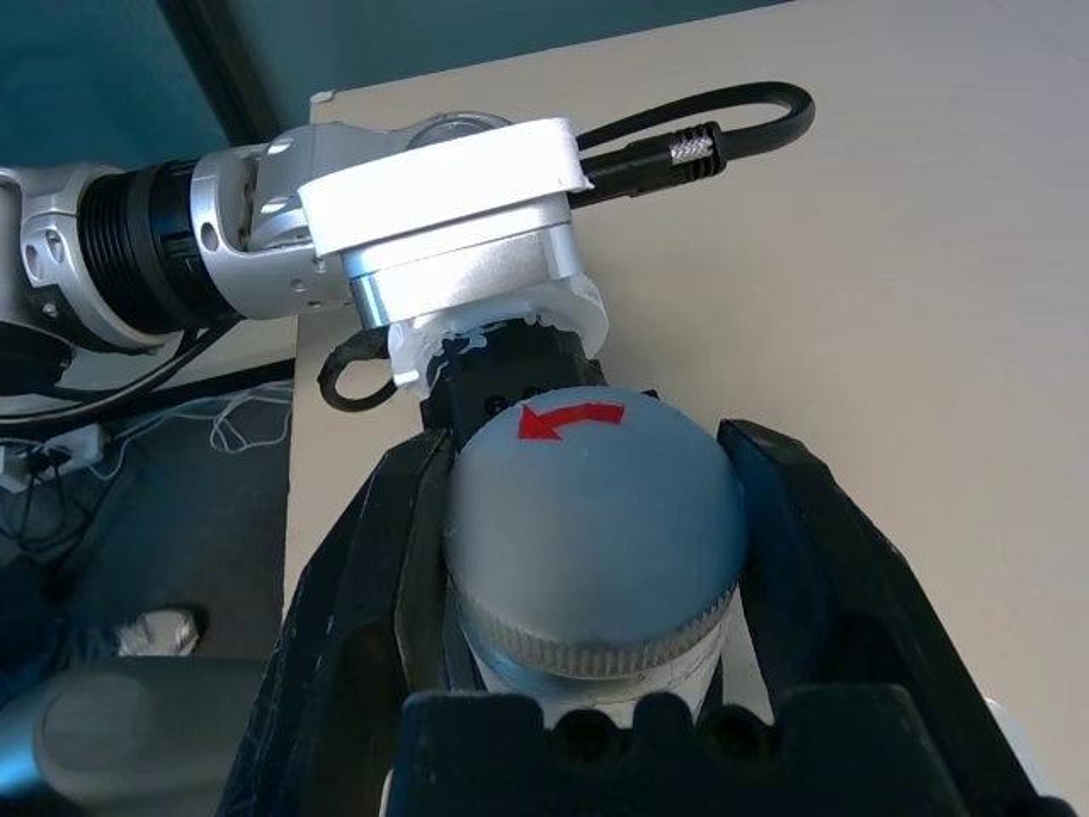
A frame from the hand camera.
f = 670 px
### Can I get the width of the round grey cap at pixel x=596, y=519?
4.6 cm.

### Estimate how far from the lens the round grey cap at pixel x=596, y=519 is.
10.2 cm.

